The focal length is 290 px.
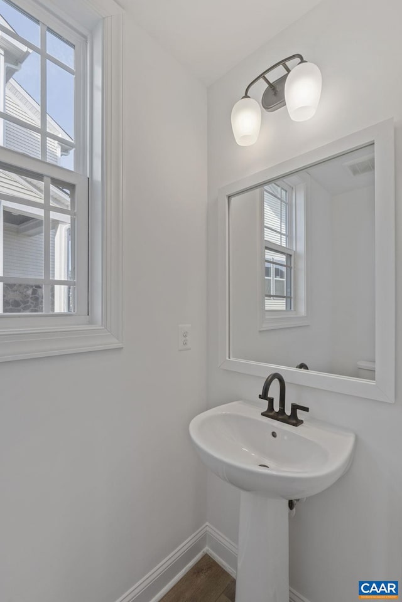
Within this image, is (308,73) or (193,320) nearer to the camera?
(308,73)

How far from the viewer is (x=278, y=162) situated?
4.12 feet

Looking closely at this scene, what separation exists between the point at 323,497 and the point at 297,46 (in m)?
1.78

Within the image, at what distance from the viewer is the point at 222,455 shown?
0.91 meters

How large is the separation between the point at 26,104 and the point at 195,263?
91 cm

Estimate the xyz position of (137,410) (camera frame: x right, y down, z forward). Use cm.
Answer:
(-27, 46, 123)

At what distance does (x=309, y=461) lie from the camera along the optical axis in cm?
100

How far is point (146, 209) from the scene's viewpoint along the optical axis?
1.28 m

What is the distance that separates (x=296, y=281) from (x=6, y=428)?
1.15 meters

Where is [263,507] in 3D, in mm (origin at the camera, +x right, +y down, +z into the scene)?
(221, 731, 1027)

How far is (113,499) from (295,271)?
3.86 feet

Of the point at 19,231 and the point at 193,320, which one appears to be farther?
the point at 193,320

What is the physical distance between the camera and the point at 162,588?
128 centimetres

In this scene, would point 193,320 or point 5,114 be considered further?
point 193,320

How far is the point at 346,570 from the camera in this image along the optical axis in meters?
1.03

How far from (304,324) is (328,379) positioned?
24 centimetres

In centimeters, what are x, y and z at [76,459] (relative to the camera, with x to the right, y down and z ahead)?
(-45, 57, 104)

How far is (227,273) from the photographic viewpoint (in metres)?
1.47

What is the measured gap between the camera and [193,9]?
1165 millimetres

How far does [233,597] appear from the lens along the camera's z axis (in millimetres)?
1267

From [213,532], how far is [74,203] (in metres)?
1.71
